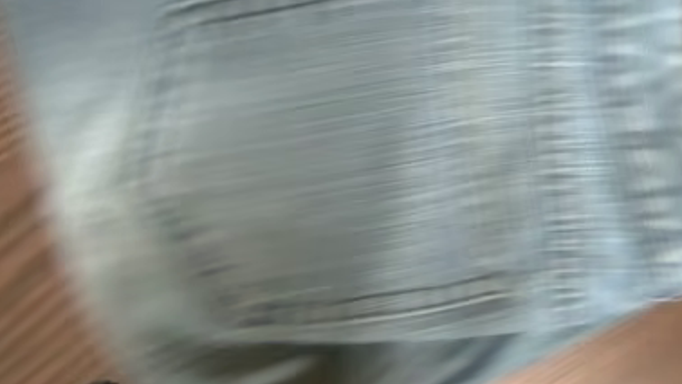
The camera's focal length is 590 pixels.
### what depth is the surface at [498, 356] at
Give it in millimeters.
280 mm.

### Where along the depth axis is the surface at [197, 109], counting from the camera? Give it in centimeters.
23.3 cm.

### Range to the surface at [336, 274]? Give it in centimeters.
23.7 cm.

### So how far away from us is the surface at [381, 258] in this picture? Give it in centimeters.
23.5 cm.

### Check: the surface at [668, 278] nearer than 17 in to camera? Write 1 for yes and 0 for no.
1

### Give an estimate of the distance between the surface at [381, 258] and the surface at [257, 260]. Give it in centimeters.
4.9 cm.

